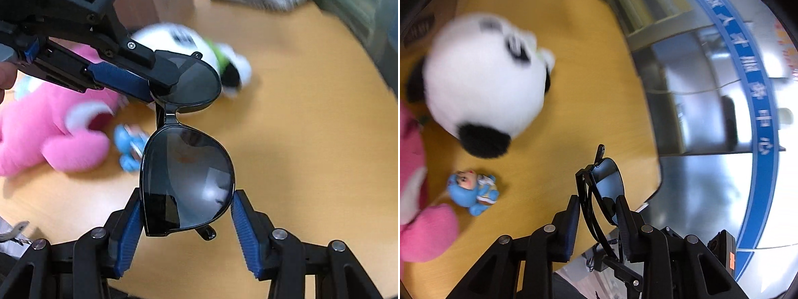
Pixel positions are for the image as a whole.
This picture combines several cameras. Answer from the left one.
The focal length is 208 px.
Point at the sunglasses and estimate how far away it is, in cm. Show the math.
Pixel: (187, 174)
Edges: (147, 142), (223, 147)
Size in the image = √((223 − 147)² + (147 − 142)²) = 76 px
Physical size ≈ 4.5 cm
Depth = focal length × physical size / size in the image = 208 × 4.5 / 76 = 12.3 cm
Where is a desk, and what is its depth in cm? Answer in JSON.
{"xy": [306, 140], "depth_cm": 26.3}
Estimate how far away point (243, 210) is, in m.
0.094
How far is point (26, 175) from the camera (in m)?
0.322
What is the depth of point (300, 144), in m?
0.262
